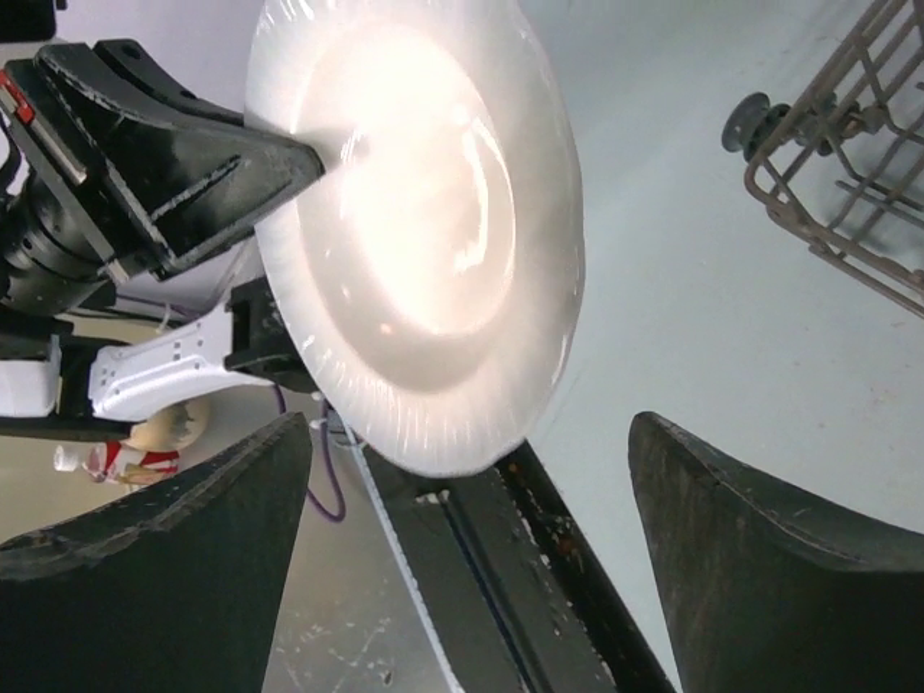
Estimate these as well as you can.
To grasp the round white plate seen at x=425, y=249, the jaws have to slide left.
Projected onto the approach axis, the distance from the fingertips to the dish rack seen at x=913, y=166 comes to 189mm.
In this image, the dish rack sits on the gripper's right.
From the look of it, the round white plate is 231mm from the camera.
